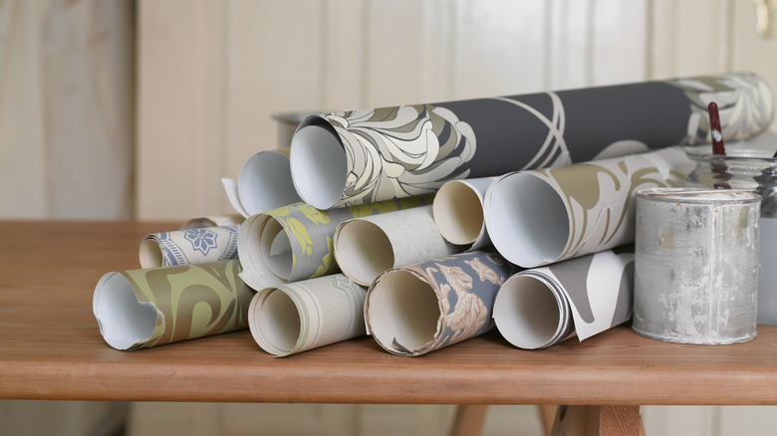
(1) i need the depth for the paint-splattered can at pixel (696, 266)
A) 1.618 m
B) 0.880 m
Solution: B
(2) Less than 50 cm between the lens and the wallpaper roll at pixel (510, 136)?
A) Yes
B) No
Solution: B
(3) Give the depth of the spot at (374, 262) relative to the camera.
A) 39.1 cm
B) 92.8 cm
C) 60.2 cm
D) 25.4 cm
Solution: B
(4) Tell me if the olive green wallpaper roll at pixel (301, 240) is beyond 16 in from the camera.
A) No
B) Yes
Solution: B
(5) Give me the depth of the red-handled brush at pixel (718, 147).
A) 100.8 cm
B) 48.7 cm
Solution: A
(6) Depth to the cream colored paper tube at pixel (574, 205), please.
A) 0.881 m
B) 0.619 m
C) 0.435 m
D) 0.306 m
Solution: A
